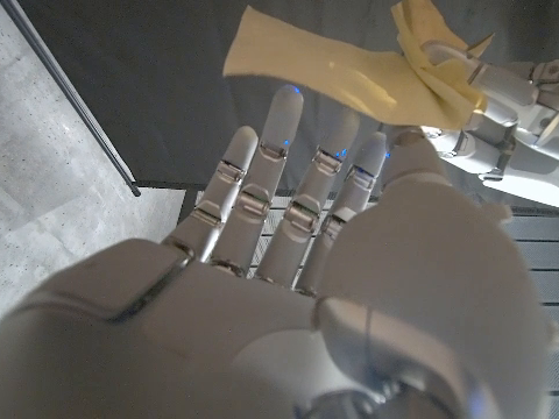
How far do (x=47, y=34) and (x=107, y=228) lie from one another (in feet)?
1.867

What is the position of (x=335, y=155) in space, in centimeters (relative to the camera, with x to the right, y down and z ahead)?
(2.9, -2.5, 12.9)

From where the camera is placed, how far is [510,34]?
19.71 inches

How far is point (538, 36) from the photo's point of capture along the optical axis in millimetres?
500

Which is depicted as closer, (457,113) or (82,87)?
(457,113)

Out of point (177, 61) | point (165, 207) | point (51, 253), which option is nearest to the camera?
point (177, 61)

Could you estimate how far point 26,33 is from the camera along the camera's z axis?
568mm

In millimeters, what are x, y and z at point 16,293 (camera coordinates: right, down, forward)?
(-607, 182, 627)

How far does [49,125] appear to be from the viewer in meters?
0.715

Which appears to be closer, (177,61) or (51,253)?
(177,61)

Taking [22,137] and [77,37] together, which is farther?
[22,137]

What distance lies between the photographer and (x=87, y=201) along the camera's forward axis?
0.855m

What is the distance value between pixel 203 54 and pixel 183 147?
0.867 feet

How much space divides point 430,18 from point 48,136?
0.892m

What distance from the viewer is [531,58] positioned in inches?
20.82

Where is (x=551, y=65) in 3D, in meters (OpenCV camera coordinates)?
(0.185, -0.090, 0.170)

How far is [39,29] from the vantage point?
561 mm

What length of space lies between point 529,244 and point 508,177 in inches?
86.89

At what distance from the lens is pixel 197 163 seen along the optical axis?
805mm

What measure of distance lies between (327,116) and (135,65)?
0.448 meters

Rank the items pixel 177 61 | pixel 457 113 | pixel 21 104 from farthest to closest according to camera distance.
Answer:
pixel 21 104 > pixel 177 61 > pixel 457 113

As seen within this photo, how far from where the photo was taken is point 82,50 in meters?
0.583

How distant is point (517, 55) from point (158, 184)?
3.256ft
